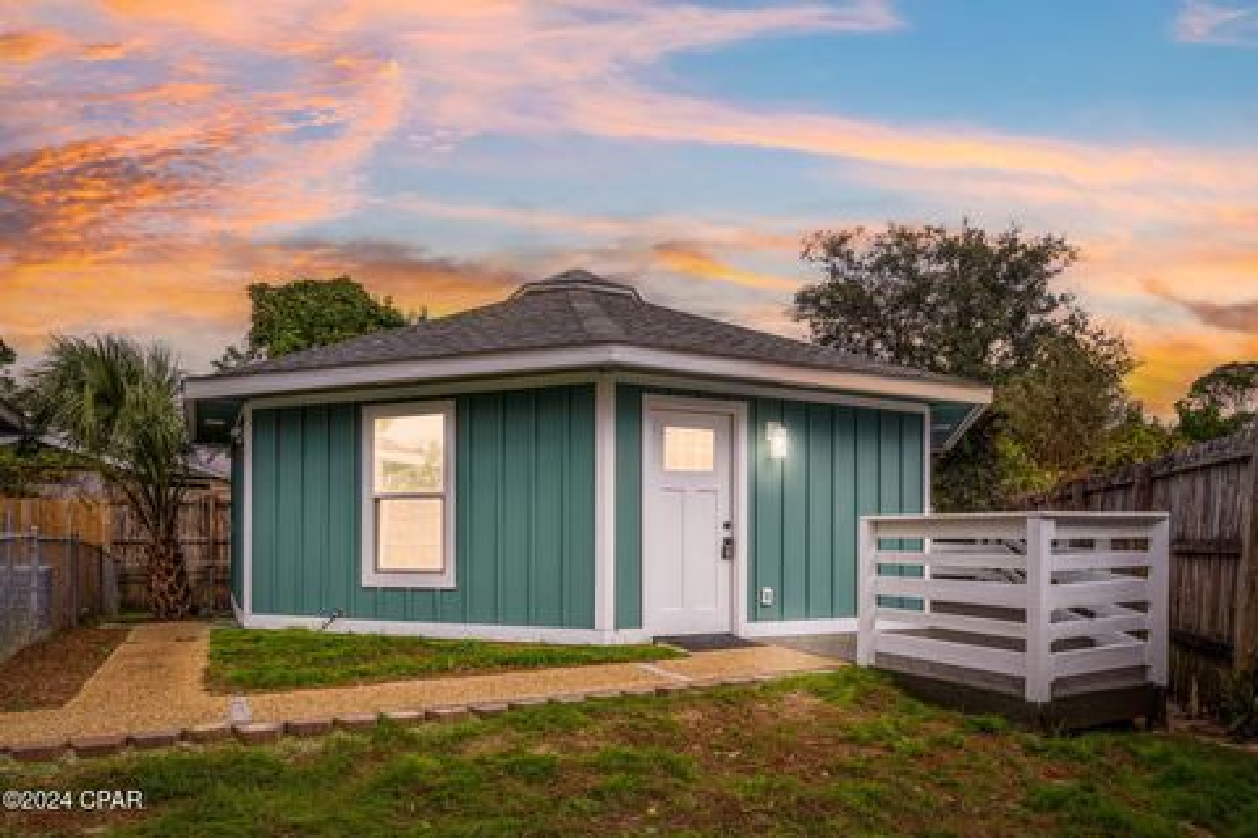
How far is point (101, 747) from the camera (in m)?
5.186
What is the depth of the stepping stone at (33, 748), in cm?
509.8
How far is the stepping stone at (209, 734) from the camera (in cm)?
544.5
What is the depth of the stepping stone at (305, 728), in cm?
561.9
